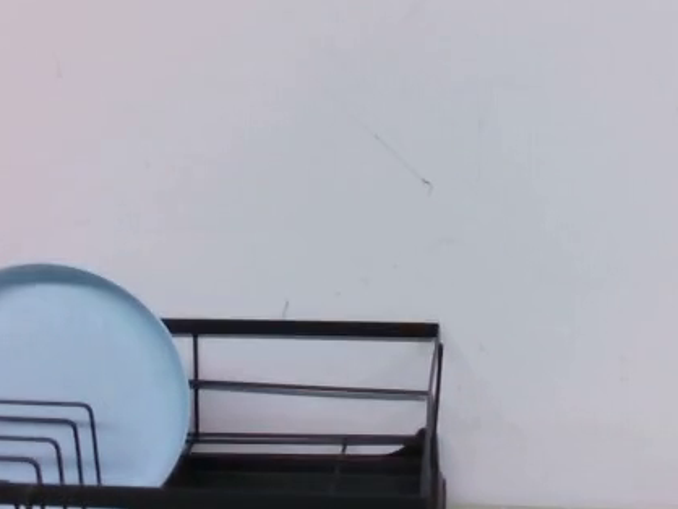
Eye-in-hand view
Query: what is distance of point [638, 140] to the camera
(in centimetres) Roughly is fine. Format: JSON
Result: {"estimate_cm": 69}
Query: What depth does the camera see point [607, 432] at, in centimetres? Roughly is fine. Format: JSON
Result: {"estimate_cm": 75}
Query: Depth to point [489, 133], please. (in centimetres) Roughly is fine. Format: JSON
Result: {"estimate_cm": 70}
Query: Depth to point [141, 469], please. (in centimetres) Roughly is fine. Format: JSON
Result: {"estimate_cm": 68}
